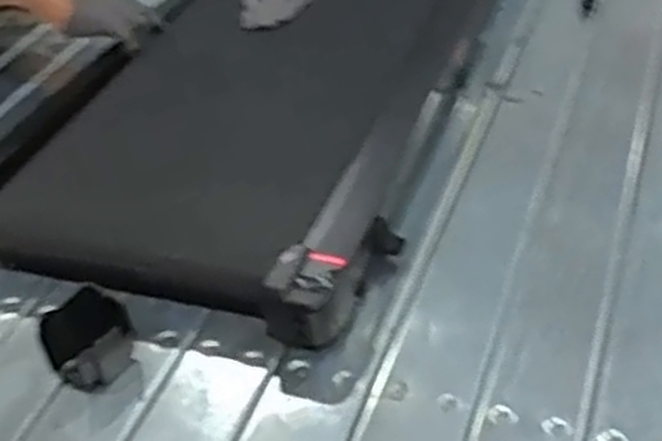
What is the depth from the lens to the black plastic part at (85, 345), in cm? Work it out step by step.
Edge pixels: (62, 302), (116, 379)
True span across the line of sight ≈ 9.2 cm
Span in pixels = √((116 - 62)² + (379 - 302)²) = 94 px
Focal length ≈ 890 px
Depth = focal length · true span / span in pixels = 890 · 9.2 / 94 = 87.1 cm
